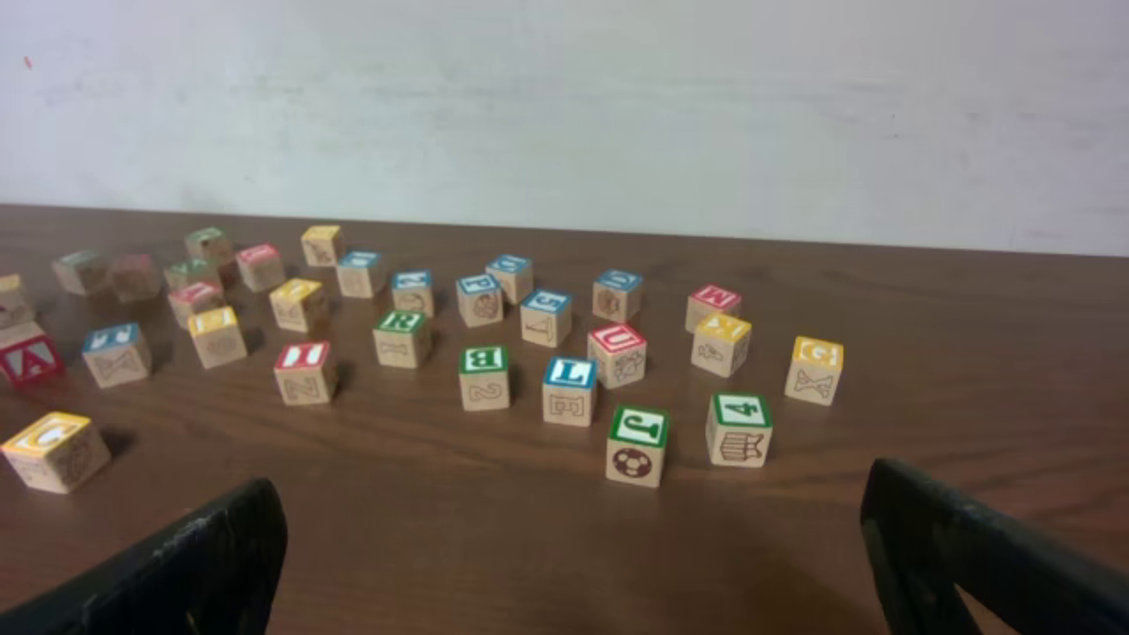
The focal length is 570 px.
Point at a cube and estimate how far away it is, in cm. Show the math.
Position in the image: (57, 452)
Edges: (36, 421), (78, 484)
Size in pixels = √((78 - 36)² + (484 - 421)²) = 76 px
Physical size ≈ 4.3 cm
Depth = focal length × physical size / size in pixels = 570 × 4.3 / 76 = 32.2 cm
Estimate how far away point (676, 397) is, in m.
0.38
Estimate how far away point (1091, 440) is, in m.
0.35
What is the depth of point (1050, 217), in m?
0.56
